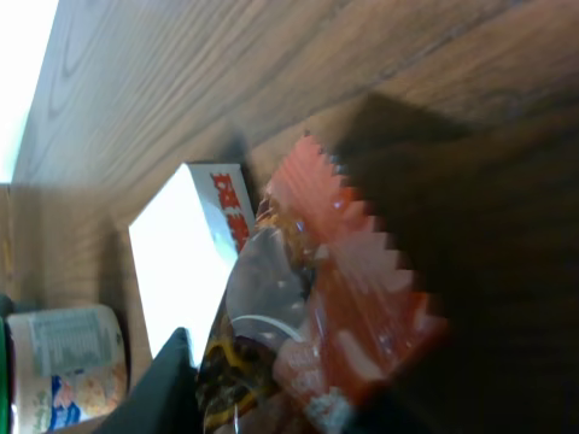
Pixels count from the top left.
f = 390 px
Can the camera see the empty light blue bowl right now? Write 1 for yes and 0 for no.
0

